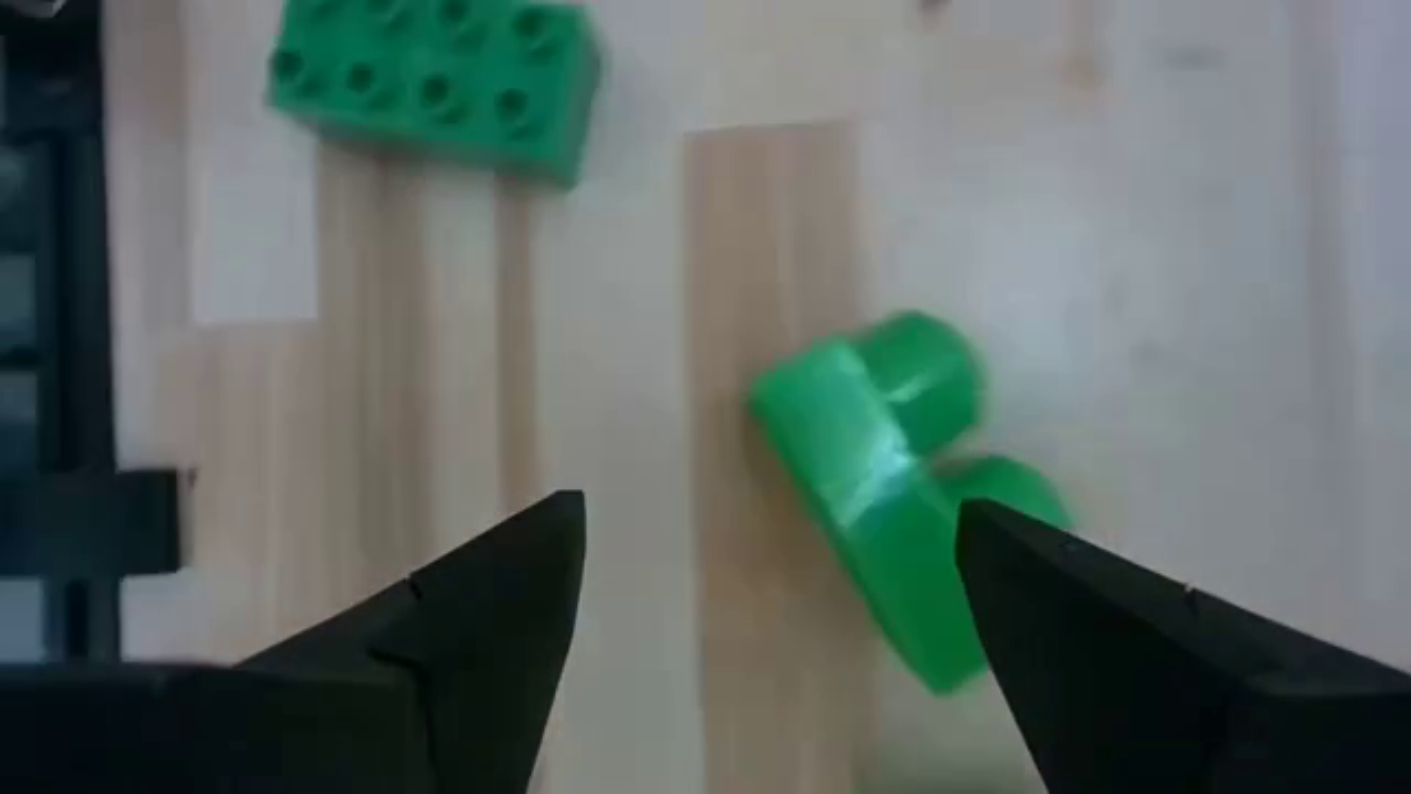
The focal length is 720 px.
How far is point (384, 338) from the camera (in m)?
0.166
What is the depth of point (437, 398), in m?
0.165
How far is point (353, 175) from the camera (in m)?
0.168
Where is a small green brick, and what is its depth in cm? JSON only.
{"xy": [885, 477], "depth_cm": 12.9}
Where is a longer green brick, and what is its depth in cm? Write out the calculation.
Location: (431, 82)
Opposite edges: (276, 38), (591, 102)
Span in pixels = sqrt((591 - 276)^2 + (102 - 38)^2) = 321 px
Real span: about 6.6 cm
Distance from the camera = focal length * real span / span in pixels = 720 * 6.6 / 321 = 14.8 cm
